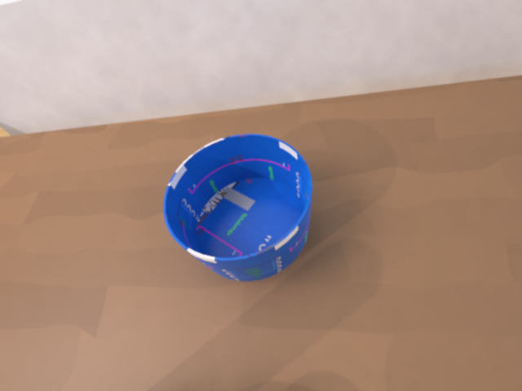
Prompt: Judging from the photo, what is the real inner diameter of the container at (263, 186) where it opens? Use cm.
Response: 13.5cm

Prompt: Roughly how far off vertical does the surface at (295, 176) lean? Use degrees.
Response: 4 degrees

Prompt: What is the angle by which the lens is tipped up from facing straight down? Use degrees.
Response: 35 degrees

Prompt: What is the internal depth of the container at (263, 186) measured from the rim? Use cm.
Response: 6.8cm

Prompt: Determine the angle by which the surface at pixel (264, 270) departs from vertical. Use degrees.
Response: 5 degrees

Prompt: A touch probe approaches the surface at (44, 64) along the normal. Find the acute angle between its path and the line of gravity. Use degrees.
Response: 90 degrees

